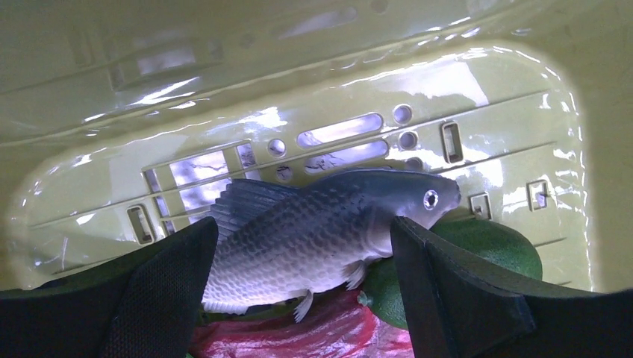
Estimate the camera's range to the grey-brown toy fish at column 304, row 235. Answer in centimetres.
The depth of the grey-brown toy fish at column 304, row 235 is 15.6 centimeters.
